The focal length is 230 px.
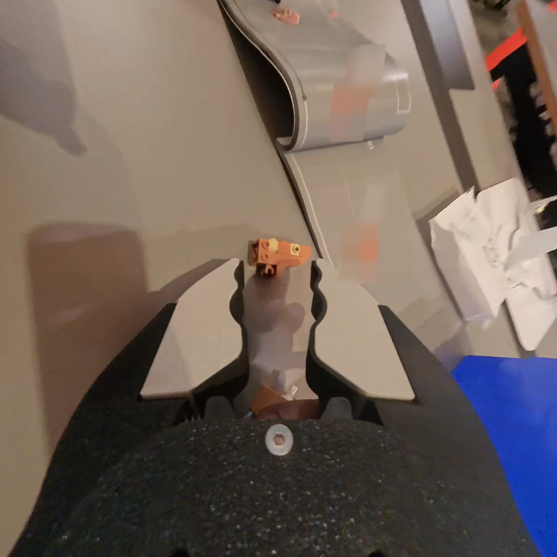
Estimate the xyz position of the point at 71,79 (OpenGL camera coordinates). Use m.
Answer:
(-0.113, 0.109, -0.128)

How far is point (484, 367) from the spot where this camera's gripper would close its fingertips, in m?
0.232

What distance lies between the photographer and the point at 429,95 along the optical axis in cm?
28.8

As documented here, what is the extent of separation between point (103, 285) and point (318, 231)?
0.144 metres

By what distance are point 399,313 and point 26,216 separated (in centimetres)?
26.3

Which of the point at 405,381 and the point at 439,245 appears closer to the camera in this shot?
the point at 405,381

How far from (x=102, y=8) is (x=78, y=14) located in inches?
0.59

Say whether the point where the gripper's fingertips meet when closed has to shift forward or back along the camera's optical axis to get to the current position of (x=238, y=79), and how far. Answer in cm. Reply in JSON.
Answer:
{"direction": "forward", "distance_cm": 3.0}

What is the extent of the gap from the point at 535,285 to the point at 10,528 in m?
0.548

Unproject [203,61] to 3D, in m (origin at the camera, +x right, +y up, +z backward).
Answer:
(-0.052, 0.151, -0.163)

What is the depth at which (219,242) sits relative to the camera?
153 millimetres

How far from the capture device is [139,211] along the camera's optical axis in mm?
135

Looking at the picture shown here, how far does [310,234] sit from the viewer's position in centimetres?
18.6

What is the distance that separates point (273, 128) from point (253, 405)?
201 mm

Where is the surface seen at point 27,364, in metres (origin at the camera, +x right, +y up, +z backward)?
(-0.115, -0.040, -0.107)

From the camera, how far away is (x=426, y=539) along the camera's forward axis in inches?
1.50

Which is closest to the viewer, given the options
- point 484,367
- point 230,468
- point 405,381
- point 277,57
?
point 230,468

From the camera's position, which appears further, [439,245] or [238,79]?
[439,245]

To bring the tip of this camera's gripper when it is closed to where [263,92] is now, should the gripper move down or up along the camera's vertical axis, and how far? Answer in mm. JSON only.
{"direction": "up", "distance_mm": 135}

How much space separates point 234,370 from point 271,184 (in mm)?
145

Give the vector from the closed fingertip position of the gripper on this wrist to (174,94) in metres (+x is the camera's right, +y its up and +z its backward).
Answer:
(-0.068, 0.110, -0.008)

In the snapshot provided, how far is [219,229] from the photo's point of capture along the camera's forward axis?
0.154 metres

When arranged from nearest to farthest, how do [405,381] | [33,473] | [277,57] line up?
[405,381]
[33,473]
[277,57]

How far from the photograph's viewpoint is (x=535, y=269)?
34.3 cm

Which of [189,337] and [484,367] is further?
[484,367]

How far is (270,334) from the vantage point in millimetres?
161

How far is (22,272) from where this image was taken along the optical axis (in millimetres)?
110
